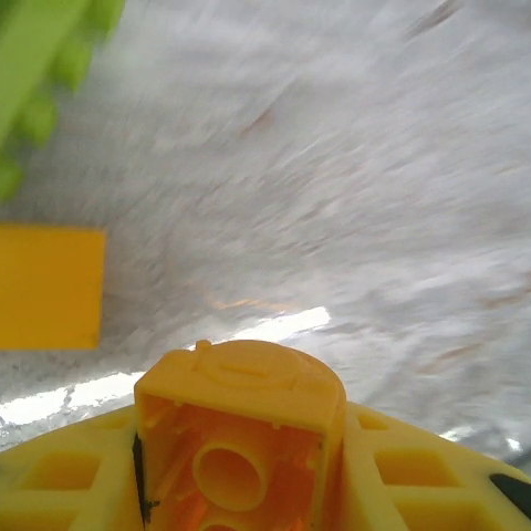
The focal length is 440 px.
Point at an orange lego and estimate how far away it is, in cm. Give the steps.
Location: (17, 287)
Edge pixels: (10, 348), (11, 225)
Span in pixels = √((11 - 10)² + (348 - 225)²) = 123 px
True span ≈ 3.1 cm
Distance = focal length · true span / span in pixels = 440 · 3.1 / 123 = 11.1 cm
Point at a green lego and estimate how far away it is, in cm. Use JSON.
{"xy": [9, 105], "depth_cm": 8.6}
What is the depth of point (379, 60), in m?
0.149
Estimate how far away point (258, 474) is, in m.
0.069
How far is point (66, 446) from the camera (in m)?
0.071
